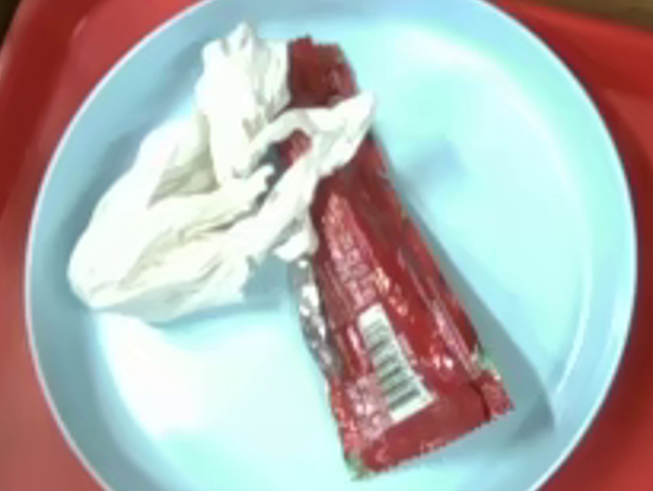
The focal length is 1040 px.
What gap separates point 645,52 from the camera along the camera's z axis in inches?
12.15

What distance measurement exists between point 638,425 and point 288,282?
0.113 metres

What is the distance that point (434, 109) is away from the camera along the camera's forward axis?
322 mm

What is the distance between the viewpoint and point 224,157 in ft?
1.029

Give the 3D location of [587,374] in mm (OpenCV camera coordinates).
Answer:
(73, 36, 285)

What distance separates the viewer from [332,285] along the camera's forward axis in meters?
0.308

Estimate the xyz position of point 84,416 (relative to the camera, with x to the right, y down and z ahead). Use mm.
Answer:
(-75, 53, 317)

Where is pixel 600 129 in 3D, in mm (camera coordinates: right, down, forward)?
(77, -32, 295)

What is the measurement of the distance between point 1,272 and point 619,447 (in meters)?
0.208

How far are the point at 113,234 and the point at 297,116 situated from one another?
68 mm

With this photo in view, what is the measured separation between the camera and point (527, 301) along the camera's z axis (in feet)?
0.990

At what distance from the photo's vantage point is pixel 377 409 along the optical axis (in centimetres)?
30.0

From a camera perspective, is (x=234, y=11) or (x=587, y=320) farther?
(x=234, y=11)

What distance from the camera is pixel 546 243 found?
0.303 metres

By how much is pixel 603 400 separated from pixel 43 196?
7.14 inches

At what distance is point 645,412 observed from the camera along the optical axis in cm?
29.6

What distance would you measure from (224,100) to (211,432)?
3.96 inches

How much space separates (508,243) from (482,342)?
30 mm

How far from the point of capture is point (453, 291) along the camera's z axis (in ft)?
0.978
